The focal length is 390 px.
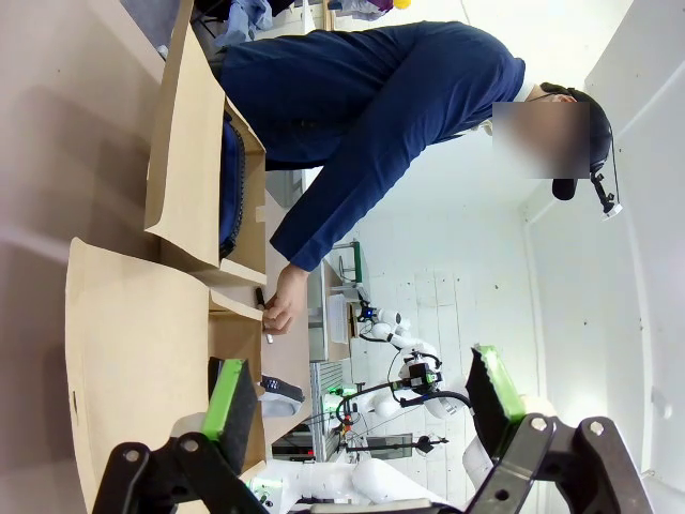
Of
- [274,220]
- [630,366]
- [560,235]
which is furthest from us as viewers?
[560,235]

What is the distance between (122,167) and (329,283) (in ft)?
6.488

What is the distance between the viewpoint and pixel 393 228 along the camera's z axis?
4131 mm

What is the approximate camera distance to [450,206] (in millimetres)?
4138

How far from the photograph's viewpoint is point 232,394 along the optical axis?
11.2 centimetres

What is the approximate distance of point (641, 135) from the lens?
2.073 metres

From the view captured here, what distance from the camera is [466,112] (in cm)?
67.6

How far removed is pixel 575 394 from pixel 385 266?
7.710 feet

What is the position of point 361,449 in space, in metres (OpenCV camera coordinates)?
(0.124, 1.225, 2.352)

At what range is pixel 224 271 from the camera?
1.512 feet

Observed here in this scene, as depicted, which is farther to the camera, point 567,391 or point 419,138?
point 567,391

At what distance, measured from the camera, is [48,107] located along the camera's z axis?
267 mm

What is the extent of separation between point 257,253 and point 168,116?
1.123 ft

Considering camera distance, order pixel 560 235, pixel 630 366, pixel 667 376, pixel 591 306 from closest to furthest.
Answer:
1. pixel 667 376
2. pixel 630 366
3. pixel 591 306
4. pixel 560 235

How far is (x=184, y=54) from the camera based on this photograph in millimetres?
327

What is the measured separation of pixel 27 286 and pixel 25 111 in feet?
0.502

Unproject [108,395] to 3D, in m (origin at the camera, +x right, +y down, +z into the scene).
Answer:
(-0.175, 0.099, 0.242)

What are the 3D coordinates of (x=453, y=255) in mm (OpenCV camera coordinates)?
(1186, -78, 4040)

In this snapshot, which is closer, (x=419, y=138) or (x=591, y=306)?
(x=419, y=138)

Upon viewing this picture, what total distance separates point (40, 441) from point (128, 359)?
0.121m

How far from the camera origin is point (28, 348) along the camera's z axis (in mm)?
241

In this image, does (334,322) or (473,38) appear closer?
(473,38)

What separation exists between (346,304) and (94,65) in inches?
88.82
